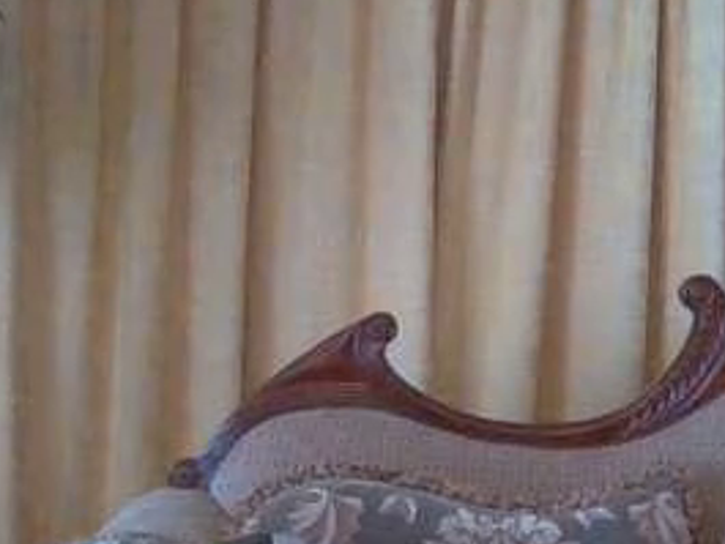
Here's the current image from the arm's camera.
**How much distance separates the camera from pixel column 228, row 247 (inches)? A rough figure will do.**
94

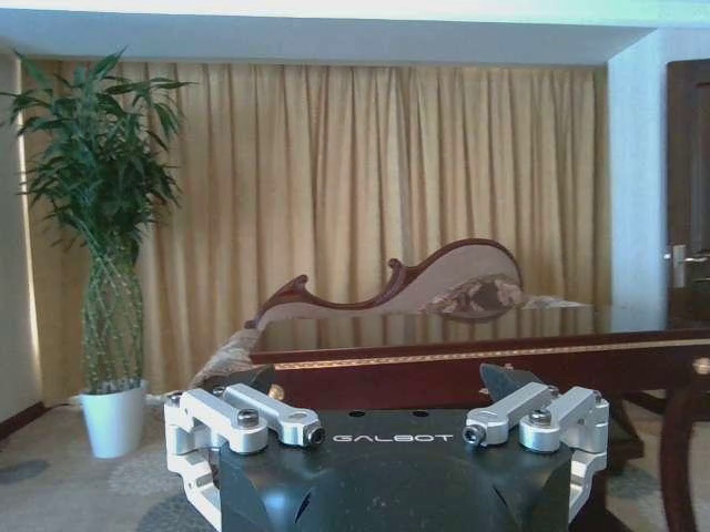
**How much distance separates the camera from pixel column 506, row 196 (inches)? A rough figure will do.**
129

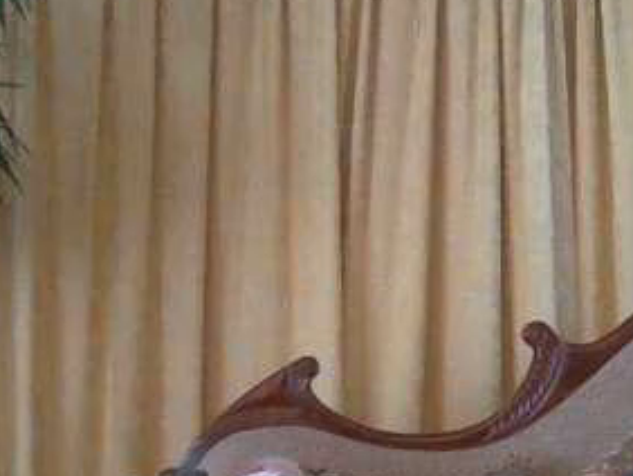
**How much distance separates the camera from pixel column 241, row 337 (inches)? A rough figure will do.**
104

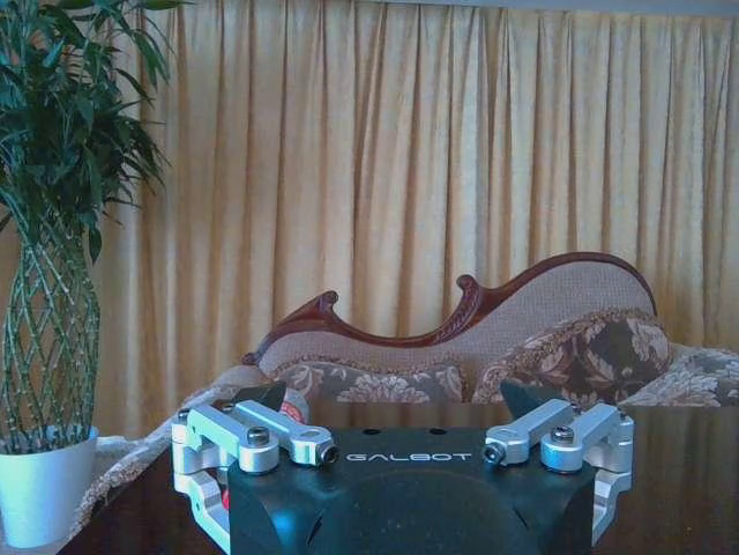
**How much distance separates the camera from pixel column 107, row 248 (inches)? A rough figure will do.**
90

